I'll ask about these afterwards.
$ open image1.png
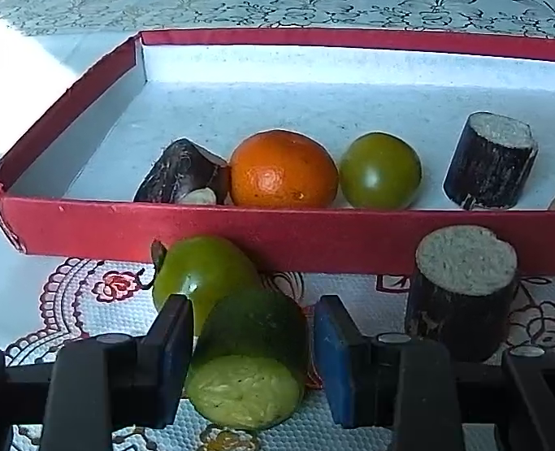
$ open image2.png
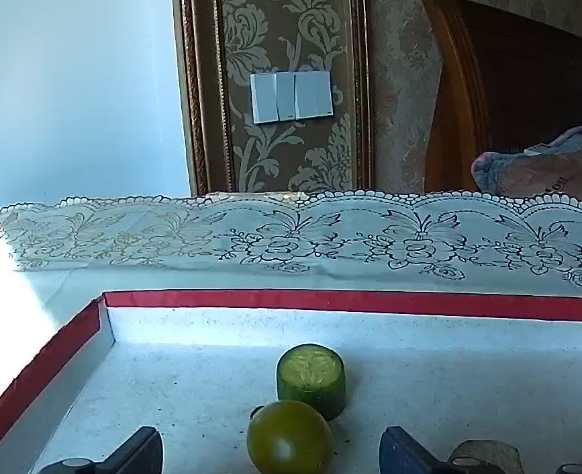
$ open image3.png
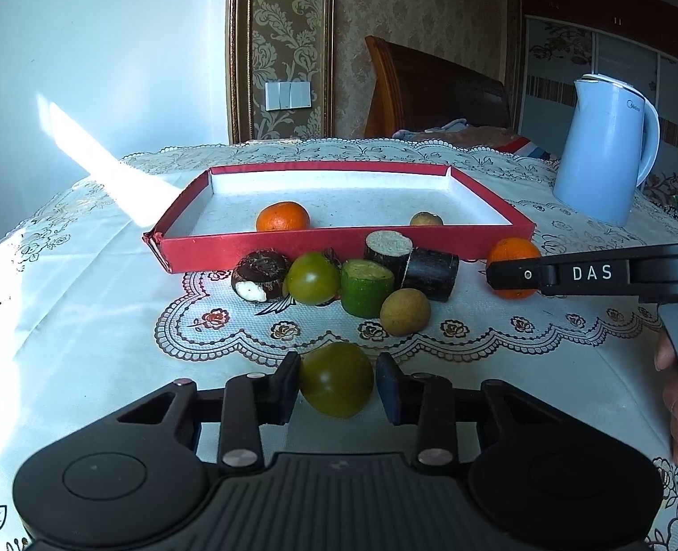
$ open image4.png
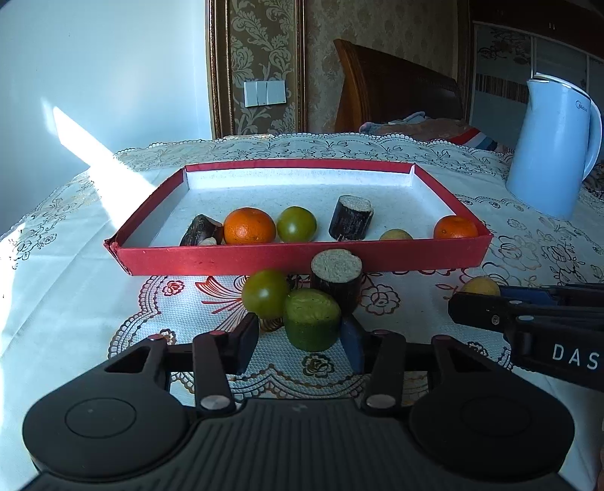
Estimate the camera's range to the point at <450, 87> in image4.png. 189.5 cm
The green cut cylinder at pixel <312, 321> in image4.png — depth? 14.5 cm
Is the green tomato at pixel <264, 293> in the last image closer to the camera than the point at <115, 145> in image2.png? Yes
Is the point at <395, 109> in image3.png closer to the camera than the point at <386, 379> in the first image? No
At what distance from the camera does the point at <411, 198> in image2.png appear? 53.5 cm
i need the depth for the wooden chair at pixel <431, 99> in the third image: 137.9 cm
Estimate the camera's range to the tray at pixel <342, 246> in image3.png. 23.8 cm
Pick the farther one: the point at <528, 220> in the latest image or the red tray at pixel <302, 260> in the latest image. The point at <528, 220> in the latest image
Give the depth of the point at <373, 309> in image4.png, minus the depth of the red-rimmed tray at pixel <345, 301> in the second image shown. -8.9 cm
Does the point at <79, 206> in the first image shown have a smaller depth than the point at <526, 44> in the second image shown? Yes
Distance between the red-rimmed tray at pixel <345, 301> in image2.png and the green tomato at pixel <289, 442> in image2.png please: 11.2 cm
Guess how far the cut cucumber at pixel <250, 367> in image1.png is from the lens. 15.5 cm
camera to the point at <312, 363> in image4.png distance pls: 15.3 cm
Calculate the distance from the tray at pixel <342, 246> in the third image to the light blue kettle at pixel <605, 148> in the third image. 45.1 cm
